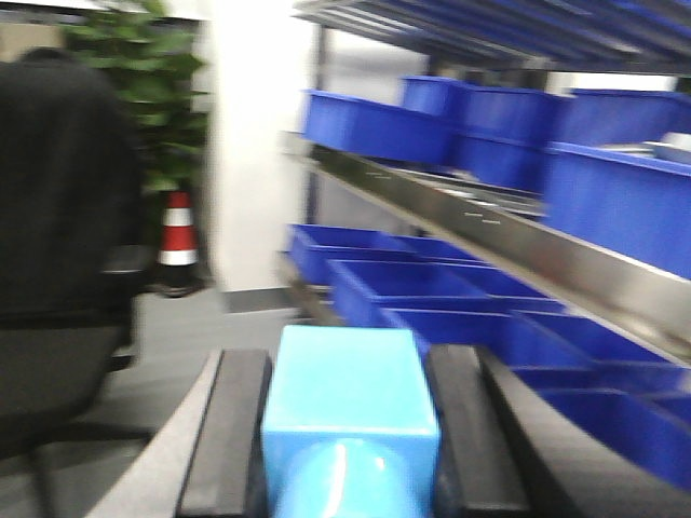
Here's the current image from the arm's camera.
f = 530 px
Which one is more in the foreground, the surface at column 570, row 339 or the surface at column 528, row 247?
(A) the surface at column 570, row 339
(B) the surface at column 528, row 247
(B)
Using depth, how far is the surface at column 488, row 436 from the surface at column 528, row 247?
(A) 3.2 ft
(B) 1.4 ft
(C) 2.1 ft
(A)
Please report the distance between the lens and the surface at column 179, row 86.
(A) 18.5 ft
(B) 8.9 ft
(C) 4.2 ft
(B)
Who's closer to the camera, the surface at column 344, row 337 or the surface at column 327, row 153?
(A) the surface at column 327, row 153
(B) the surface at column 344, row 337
(B)
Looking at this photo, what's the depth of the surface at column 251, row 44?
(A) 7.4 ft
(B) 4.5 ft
(A)
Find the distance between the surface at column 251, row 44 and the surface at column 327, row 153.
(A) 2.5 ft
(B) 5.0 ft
(A)
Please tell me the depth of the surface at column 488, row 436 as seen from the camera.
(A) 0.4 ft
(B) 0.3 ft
(B)
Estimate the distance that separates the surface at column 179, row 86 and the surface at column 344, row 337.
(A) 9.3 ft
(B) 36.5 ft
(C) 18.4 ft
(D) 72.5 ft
(A)
